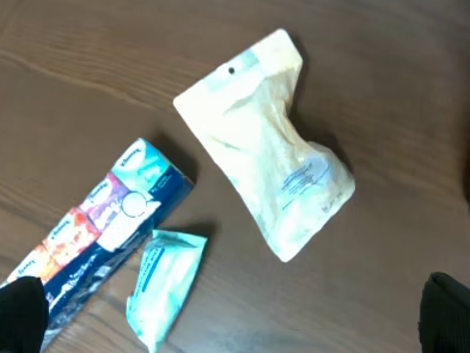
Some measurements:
What is the longest measurement of the teal packet seen at (174, 249)? 11.7 cm
Jaw opening for the teal packet seen at (174, 249)? 5.1 cm
